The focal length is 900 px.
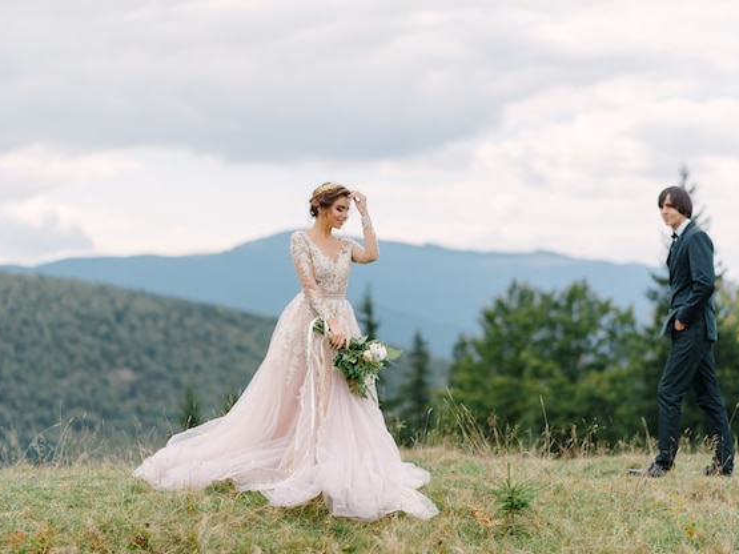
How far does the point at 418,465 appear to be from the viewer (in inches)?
368

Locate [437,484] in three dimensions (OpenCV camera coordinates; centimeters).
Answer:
(61, 187, 816)

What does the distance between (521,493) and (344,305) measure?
216cm

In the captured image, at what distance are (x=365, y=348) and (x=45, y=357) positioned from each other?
243 ft

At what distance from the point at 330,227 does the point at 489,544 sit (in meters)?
2.88

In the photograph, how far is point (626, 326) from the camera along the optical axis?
48.4m

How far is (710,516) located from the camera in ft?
24.6

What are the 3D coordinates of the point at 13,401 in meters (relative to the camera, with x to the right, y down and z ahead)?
(-25.90, 9.07, 65.83)

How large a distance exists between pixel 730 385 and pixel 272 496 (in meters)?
33.2

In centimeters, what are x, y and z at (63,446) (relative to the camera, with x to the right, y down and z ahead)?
(-307, 170, 906)

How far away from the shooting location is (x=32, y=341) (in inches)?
3059

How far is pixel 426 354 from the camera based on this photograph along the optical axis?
59872mm

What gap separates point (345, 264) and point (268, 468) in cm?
183

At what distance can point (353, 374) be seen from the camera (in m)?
7.48

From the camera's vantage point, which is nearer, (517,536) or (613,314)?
(517,536)

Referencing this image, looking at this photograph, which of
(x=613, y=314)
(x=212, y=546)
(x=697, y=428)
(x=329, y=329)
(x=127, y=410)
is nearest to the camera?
(x=212, y=546)

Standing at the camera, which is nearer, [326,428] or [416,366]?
[326,428]

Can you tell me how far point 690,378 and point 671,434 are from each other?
58 cm

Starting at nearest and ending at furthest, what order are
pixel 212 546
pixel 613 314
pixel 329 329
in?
pixel 212 546 < pixel 329 329 < pixel 613 314

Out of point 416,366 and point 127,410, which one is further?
point 127,410

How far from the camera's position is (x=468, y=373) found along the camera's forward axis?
48.8 metres

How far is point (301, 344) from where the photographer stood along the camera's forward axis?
307 inches

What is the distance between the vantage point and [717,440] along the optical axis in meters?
9.04
